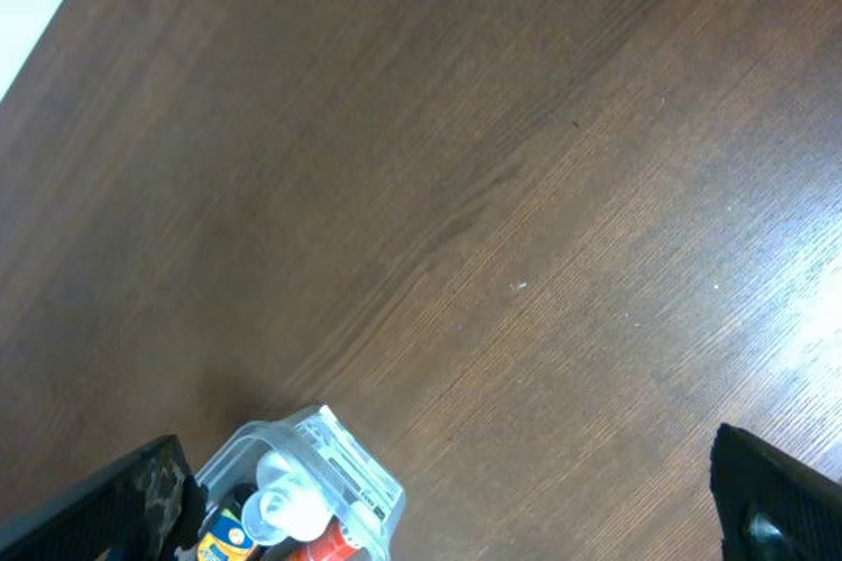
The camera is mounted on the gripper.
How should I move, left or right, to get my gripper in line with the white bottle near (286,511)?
left
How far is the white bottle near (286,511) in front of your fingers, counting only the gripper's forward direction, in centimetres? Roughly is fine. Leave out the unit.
18
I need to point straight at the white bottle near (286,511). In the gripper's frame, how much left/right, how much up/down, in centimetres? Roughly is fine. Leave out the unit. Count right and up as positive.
-10, -22
